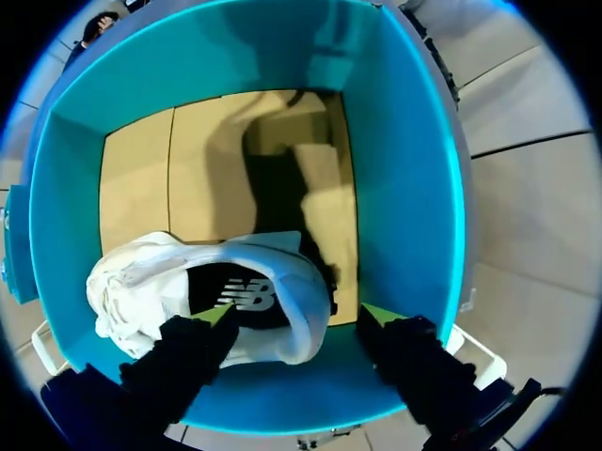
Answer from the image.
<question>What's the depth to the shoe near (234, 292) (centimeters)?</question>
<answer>16.1 cm</answer>
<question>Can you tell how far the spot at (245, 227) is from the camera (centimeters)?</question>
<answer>19.9 cm</answer>
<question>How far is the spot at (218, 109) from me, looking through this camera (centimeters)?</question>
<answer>19.0 cm</answer>
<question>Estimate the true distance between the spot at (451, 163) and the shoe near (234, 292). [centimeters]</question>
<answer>18.1 cm</answer>
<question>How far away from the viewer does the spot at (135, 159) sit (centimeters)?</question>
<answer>18.3 cm</answer>
